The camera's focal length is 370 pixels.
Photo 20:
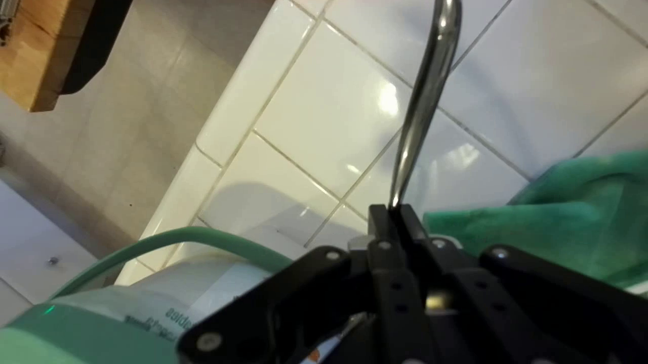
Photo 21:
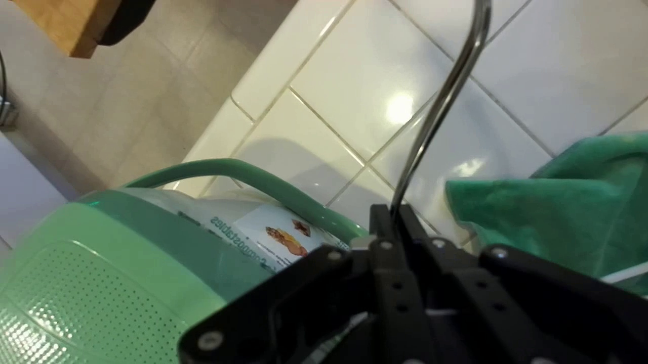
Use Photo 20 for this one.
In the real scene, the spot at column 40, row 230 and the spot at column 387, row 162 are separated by 180 cm, point to point.
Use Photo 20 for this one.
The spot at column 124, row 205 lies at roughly 166 cm from the camera.
